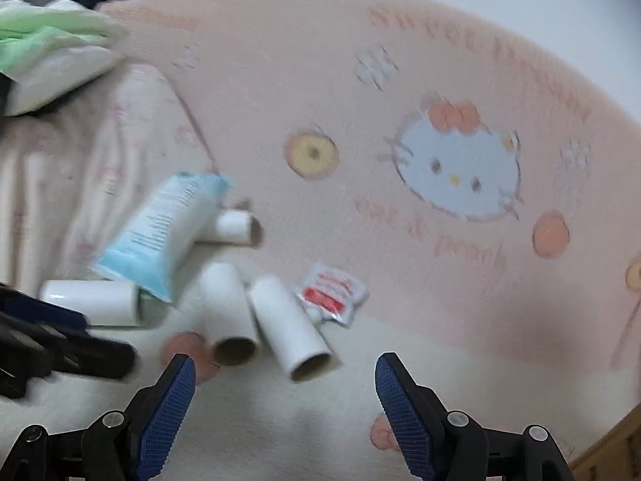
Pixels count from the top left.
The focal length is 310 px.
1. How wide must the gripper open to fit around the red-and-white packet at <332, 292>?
6.6cm.
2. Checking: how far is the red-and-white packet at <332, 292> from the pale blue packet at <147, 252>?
20.1cm.
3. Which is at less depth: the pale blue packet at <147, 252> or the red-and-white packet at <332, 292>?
The pale blue packet.
